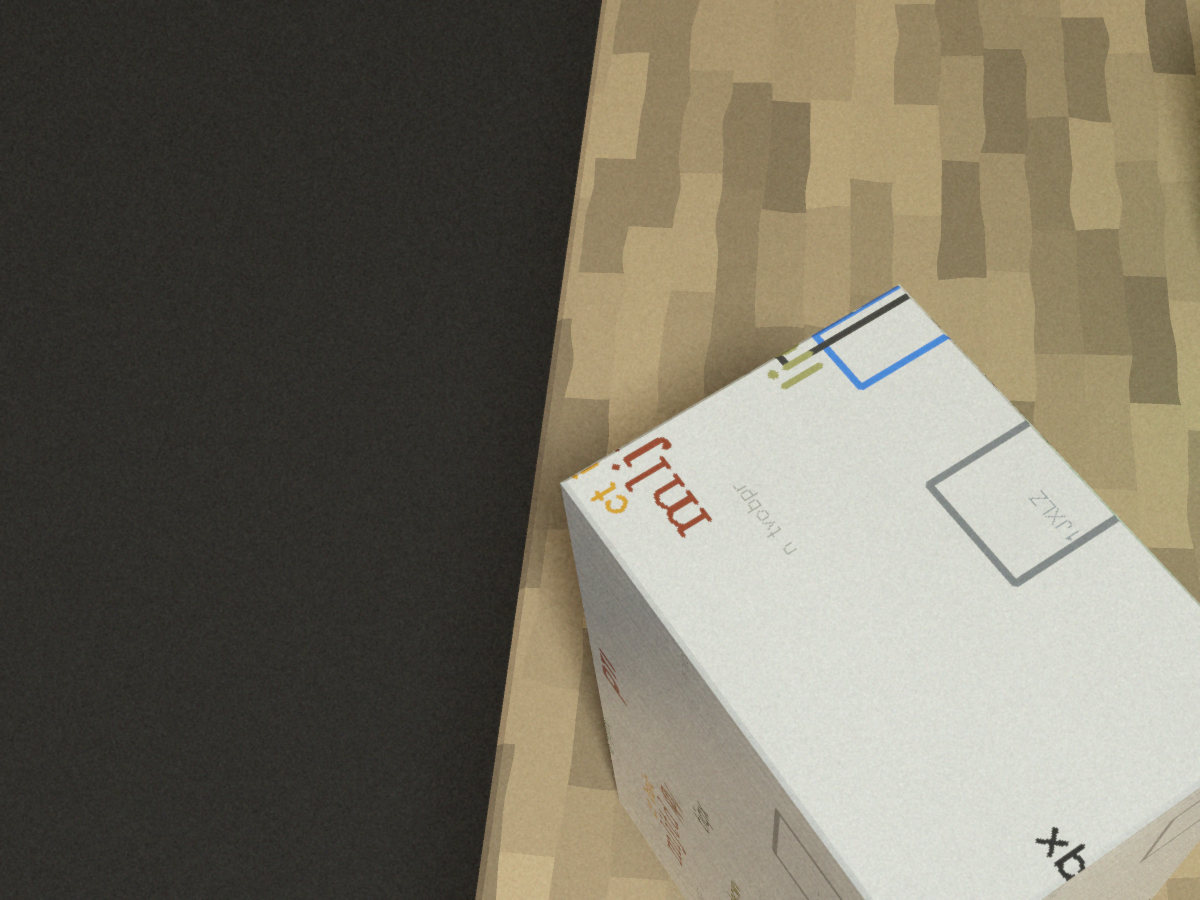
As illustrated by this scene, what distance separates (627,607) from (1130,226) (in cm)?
27.7

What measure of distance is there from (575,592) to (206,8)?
4.039ft

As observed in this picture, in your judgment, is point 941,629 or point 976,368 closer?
point 941,629

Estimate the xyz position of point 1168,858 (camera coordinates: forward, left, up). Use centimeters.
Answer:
(28.0, -9.8, -7.0)

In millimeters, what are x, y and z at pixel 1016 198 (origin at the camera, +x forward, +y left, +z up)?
(487, -125, 76)

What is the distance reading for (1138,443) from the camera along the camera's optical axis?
1.450 ft

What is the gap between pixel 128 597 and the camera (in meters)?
1.208

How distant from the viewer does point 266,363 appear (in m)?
1.307

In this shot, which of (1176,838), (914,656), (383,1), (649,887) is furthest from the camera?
(383,1)

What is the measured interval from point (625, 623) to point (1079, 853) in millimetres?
84

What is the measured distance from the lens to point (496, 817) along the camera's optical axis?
0.401 metres

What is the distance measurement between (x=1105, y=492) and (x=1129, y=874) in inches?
7.38

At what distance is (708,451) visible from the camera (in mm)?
264

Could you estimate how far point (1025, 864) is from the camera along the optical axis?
0.226 metres

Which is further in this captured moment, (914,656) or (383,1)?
(383,1)

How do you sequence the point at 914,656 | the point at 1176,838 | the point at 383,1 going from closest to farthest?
1. the point at 914,656
2. the point at 1176,838
3. the point at 383,1

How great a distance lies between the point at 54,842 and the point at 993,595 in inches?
39.44

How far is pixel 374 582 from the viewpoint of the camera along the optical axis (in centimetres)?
120.0

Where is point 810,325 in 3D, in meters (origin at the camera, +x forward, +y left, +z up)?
(0.469, -0.061, 0.036)

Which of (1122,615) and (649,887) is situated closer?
(1122,615)

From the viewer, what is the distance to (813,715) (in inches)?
9.42

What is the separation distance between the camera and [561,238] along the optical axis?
4.432ft

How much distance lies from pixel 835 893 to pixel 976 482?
2.66 inches
